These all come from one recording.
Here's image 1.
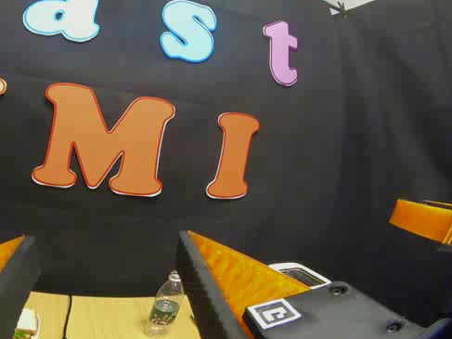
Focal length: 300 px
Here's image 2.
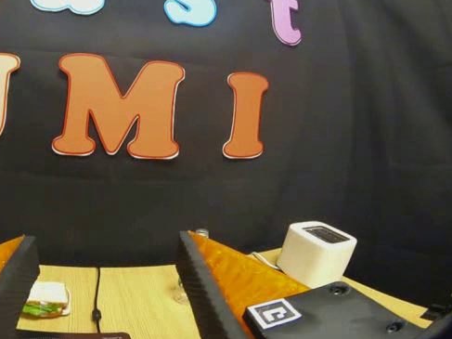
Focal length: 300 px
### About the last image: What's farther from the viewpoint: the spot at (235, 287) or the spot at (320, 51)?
The spot at (320, 51) is further.

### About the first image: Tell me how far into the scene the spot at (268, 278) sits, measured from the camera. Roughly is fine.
Roughly 119 millimetres from the viewpoint.

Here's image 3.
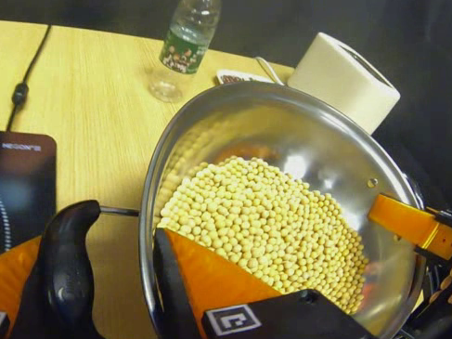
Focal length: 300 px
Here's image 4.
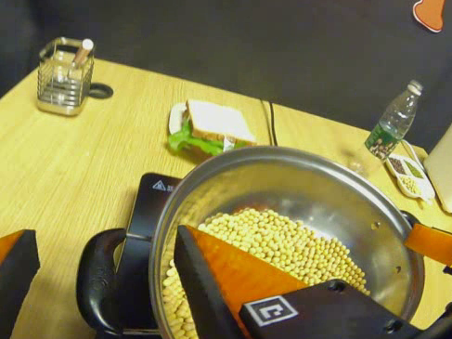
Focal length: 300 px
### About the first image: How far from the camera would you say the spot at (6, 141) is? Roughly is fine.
About 583 millimetres.

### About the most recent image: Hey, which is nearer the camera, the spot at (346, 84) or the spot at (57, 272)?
The spot at (57, 272) is in front.

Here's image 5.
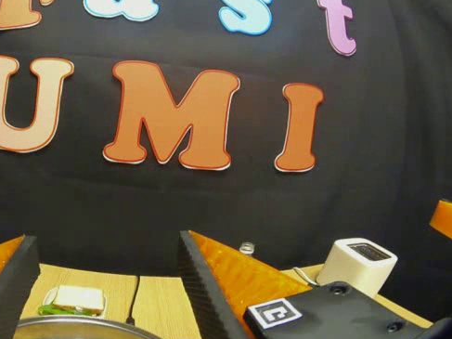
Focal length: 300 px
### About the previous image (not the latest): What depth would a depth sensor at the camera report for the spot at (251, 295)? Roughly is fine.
Approximately 108 millimetres.

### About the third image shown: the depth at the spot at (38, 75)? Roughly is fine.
The camera is 334 millimetres from the spot at (38, 75).

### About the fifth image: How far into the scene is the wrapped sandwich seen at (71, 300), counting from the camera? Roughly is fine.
It's about 556 millimetres away.

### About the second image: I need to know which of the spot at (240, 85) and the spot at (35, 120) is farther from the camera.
The spot at (240, 85) is further away.

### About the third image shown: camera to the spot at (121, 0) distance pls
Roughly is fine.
About 485 millimetres from the camera.

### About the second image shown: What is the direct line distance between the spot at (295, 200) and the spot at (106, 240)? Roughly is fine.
I get 681 millimetres.

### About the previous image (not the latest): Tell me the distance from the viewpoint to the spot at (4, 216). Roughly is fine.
I'd estimate 264 millimetres.

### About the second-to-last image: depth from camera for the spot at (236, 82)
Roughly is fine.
Estimated at 715 millimetres.

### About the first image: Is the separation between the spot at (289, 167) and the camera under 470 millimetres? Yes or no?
no

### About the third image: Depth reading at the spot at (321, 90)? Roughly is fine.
Looks like 569 millimetres.

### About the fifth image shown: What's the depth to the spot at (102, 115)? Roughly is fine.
710 millimetres or so.

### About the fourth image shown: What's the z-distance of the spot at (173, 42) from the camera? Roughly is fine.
Its depth is about 624 millimetres.

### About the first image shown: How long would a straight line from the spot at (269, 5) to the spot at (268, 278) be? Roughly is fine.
Roughly 1086 millimetres in a straight line.

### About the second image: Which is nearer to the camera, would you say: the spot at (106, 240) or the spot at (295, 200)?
The spot at (106, 240).

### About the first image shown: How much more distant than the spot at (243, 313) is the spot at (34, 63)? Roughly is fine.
About 486 millimetres further away.

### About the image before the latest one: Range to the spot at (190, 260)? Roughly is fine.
About 134 millimetres from the camera.

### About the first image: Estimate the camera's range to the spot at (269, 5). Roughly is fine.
938 millimetres.

